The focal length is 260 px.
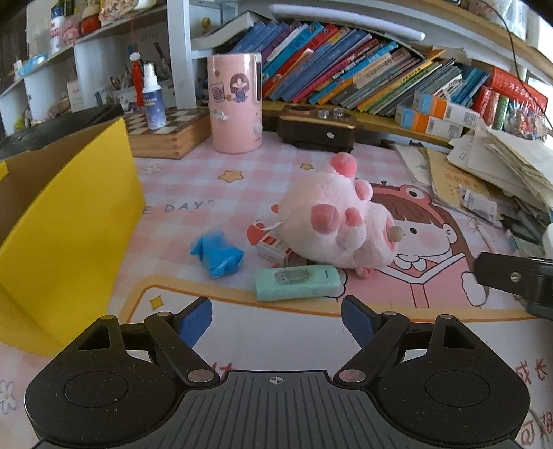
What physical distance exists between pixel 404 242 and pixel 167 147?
36.2 cm

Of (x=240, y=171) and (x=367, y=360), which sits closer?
(x=367, y=360)

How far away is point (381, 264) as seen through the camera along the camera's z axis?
0.197 meters

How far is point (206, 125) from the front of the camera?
0.427m

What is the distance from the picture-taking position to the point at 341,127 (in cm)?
37.1

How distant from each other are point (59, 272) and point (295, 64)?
520 millimetres

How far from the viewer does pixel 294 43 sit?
0.408 meters

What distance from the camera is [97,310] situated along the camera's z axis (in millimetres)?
168

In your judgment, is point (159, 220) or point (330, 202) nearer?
point (330, 202)

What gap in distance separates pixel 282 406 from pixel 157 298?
0.590 feet

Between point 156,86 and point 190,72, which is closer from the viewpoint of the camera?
point 156,86

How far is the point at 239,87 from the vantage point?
318 mm

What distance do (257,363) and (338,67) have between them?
1.697 feet

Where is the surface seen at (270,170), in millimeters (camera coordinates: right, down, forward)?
(-12, -94, 351)

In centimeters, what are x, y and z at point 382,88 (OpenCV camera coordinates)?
(21.0, -30.3, 43.3)

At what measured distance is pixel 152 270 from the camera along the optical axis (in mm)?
218

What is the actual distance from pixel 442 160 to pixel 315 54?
0.321m

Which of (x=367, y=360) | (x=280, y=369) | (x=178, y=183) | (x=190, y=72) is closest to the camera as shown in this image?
(x=367, y=360)

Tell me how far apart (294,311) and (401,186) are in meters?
0.253

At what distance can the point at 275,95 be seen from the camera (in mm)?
494

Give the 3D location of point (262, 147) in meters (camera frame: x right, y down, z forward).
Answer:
(-0.027, -0.147, 0.407)

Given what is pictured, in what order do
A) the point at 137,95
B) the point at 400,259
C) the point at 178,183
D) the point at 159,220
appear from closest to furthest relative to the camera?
the point at 400,259 < the point at 159,220 < the point at 178,183 < the point at 137,95

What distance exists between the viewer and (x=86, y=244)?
0.532 feet
